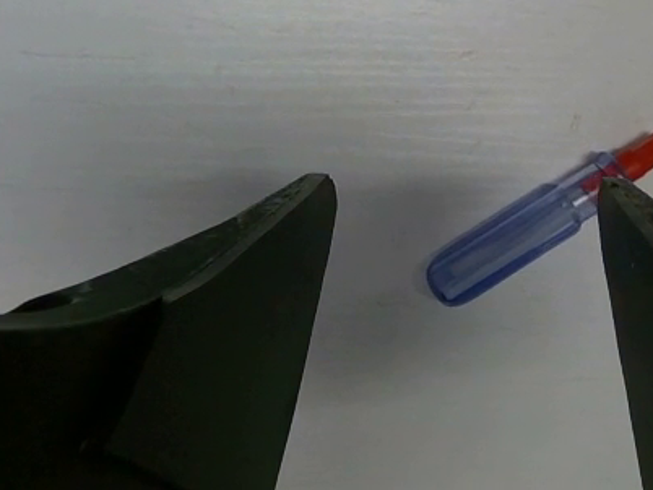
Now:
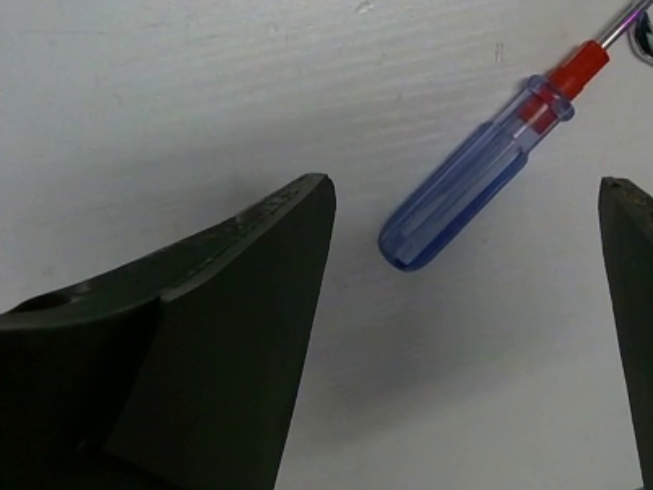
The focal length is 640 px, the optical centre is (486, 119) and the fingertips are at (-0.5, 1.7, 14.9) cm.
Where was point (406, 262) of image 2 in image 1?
[450, 297]
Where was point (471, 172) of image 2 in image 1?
[527, 227]
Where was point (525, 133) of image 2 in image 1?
[584, 204]
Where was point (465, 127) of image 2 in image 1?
[529, 183]
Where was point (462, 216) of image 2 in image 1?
[510, 266]
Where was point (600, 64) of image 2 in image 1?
out of view
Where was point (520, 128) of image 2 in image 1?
[580, 198]
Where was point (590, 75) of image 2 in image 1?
out of view
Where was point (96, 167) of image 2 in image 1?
[195, 147]
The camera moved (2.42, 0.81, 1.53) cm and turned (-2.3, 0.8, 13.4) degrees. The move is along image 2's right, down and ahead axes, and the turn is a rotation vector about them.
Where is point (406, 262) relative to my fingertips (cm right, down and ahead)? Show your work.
Same point in image 1: (450, 297)
Lens distortion: small
Without the rotation = (450, 297) rotated by (2.3, -0.8, -13.4) degrees = (480, 274)
Shift in x = 480 - 406 = 74 px
Pixels from centre = 480 - 486 = -6 px
Depth = (focal length * move right - pixels from centre * move ahead) / shift = (640 * 2.42 - (-6) * 1.53) / 74 = (1548.8 - (-9.18)) / 74 = 1557.98 / 74 = 21.1 cm
Right of the camera = (x - centre x) * depth / focal length = (406 - 486) * 21.1 / 640 = -2.6 cm
Down from the camera = (y - centre y) * depth / focal length = (262 - 119) * 21.1 / 640 = 4.7 cm
From the fingertips = (right, down, depth) - fingertips = (-2.6, 4.7, 21.1) - (-0.5, 1.7, 14.9) = (-2.1, 3.0, 6.2) cm
Between the fingers? no
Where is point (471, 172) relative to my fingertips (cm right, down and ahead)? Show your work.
Same point in image 1: (527, 227)
Lens distortion: small
Without the rotation = (527, 227) rotated by (2.3, -0.8, -13.4) degrees = (539, 190)
Shift in x = 539 - 471 = 68 px
Pixels from centre = 539 - 486 = 53 px
Depth = (focal length * move right - pixels from centre * move ahead) / shift = (640 * 2.42 - 53 * 1.53) / 68 = (1548.8 - 81.09) / 68 = 1467.71 / 68 = 21.6 cm
Right of the camera = (x - centre x) * depth / focal length = (471 - 486) * 21.6 / 640 = -0.5 cm
Down from the camera = (y - centre y) * depth / focal length = (172 - 119) * 21.6 / 640 = 1.8 cm
From the fingertips = (right, down, depth) - fingertips = (-0.5, 1.8, 21.6) - (-0.5, 1.7, 14.9) = (0.0, 0.1, 6.7) cm
Between the fingers? no
